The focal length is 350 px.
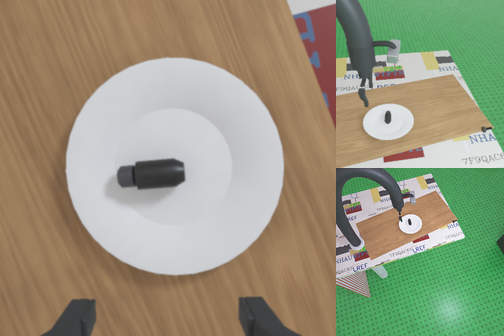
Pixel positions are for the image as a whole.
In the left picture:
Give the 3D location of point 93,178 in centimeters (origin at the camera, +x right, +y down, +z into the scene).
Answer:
(-5.6, 0.8, 25.8)

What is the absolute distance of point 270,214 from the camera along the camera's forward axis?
0.805ft

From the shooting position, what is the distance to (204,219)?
25.9 cm

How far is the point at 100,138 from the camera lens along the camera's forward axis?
255mm

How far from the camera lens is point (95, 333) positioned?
282mm

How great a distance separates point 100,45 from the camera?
0.26 m

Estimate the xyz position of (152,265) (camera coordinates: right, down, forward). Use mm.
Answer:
(-12, 72, 257)

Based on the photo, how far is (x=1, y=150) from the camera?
27.3 cm

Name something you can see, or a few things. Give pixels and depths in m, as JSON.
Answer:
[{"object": "plate", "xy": [190, 132], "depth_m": 0.255}, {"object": "plug", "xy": [152, 174], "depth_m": 0.239}]

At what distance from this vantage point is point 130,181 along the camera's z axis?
0.24 metres

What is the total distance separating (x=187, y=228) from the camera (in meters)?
0.26
